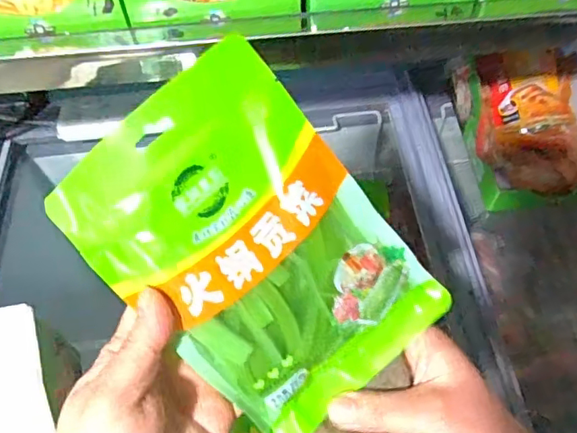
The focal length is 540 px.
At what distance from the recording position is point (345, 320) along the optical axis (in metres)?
0.30

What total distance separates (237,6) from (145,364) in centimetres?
33.7

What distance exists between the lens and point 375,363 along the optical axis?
31.4cm

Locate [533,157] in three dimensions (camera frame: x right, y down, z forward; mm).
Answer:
(322, -77, 695)

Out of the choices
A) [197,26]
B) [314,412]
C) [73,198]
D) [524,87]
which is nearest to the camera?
[73,198]

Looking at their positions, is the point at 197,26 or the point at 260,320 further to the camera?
the point at 197,26

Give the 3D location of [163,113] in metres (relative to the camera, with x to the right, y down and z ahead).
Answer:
(-0.066, -0.055, 0.287)

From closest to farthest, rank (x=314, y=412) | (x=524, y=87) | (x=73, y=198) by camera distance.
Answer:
(x=73, y=198) → (x=314, y=412) → (x=524, y=87)

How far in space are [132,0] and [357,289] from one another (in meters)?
0.33

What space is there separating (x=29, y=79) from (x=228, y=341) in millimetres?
730

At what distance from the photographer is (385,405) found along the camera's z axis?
0.30 metres

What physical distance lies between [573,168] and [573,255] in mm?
116

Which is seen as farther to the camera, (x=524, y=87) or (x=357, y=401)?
(x=524, y=87)

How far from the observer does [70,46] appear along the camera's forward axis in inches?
19.37

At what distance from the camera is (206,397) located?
0.966ft

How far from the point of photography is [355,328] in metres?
0.30

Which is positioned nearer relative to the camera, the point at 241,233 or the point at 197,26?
the point at 241,233

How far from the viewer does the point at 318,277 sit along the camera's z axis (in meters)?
0.30

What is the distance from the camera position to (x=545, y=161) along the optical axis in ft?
2.27

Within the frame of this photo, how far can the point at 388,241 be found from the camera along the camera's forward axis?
315 millimetres

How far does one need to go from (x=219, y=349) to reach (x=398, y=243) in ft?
0.39

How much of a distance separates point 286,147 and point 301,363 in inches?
4.74

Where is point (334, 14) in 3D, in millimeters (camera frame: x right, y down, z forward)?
(42, -185, 493)
